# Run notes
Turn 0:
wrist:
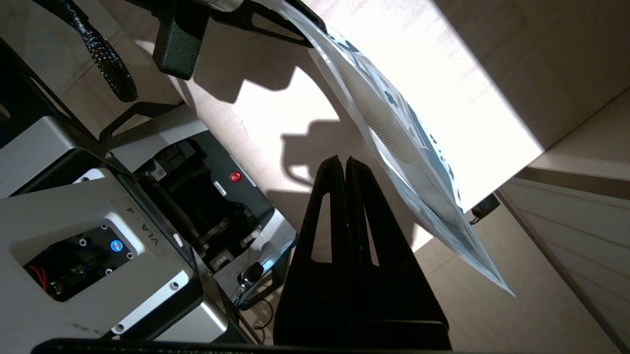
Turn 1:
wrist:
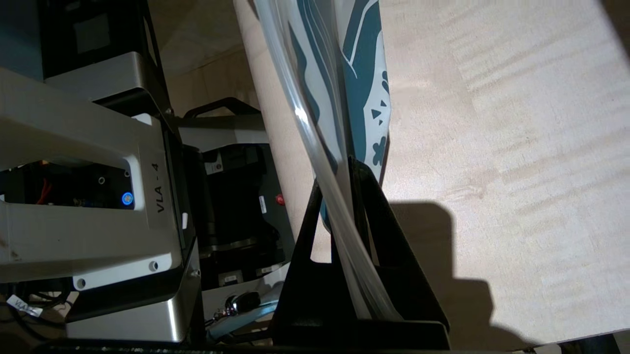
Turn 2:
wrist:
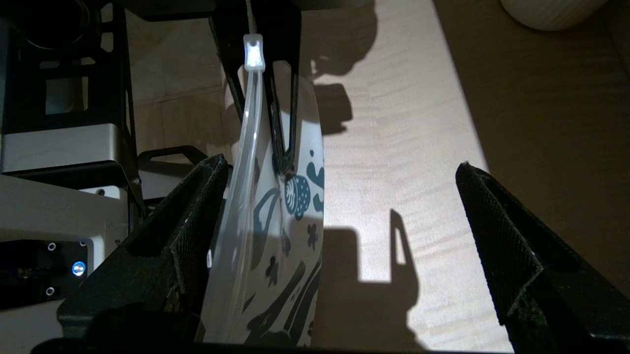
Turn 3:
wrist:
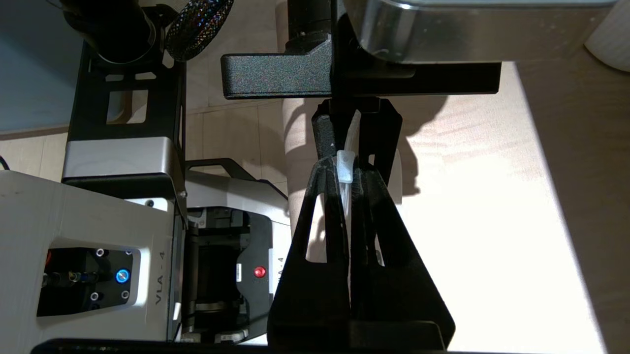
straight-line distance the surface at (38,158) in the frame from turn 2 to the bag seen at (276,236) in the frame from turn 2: 436 mm
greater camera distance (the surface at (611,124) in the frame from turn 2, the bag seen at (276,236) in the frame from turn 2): The surface at (611,124) in the frame from turn 2
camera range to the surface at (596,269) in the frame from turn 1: 163 mm
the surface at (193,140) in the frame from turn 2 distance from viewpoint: 1127 mm
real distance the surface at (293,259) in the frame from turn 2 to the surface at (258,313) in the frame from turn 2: 37 mm
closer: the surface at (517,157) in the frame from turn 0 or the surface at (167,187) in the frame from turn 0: The surface at (517,157) in the frame from turn 0
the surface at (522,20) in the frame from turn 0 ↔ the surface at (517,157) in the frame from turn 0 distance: 113 mm
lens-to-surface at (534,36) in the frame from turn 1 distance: 184 mm
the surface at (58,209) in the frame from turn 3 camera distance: 233 mm
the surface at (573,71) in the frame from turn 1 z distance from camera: 177 mm
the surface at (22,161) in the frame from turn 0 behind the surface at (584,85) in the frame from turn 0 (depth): 139 mm
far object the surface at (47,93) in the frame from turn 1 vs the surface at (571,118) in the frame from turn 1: The surface at (47,93) in the frame from turn 1
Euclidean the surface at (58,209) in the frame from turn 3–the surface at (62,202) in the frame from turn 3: 6 mm
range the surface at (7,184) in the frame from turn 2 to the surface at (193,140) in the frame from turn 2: 915 mm
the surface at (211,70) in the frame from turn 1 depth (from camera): 1172 mm
